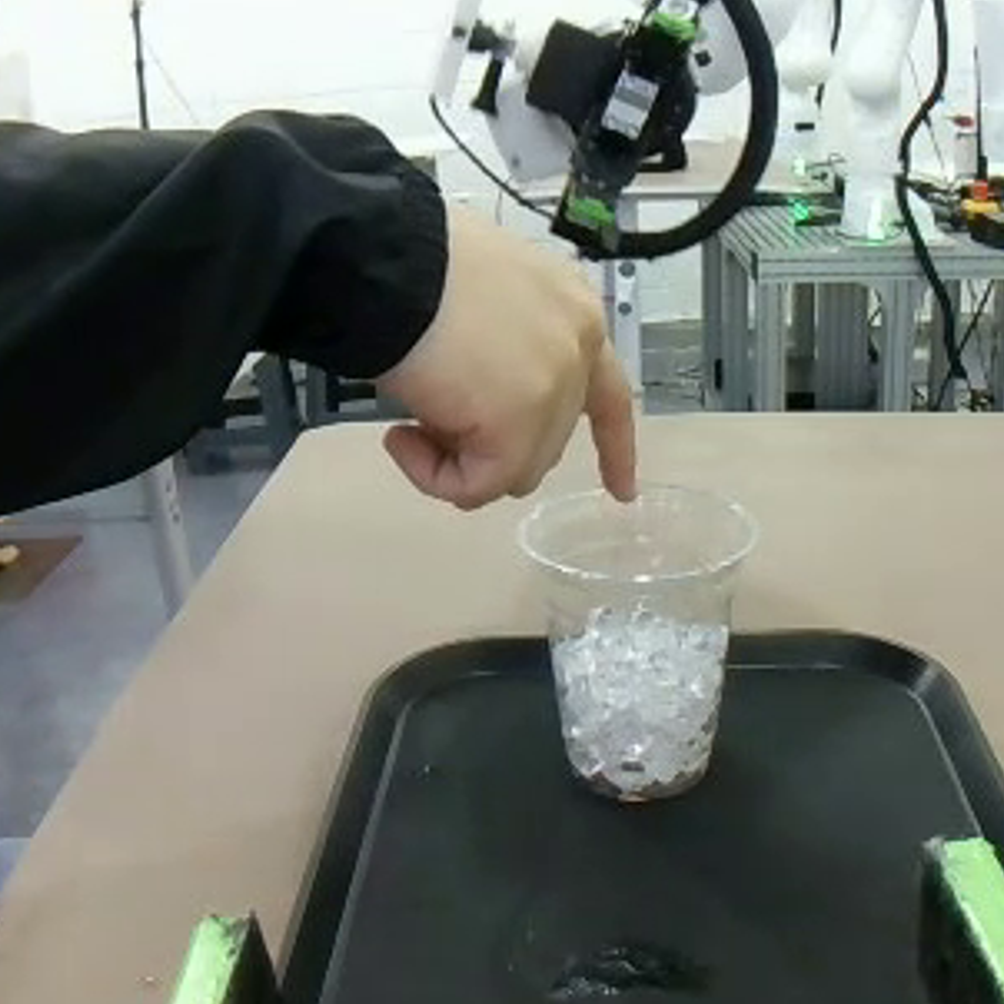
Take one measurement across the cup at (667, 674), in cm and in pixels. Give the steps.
Actual size ≈ 11.7 cm
Opposite edges: (630, 500), (691, 783)
Apparent size = √((691 − 630)² + (783 − 500)²) = 289 px
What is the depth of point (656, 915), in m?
0.411
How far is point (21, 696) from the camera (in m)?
2.338
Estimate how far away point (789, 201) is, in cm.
274.7
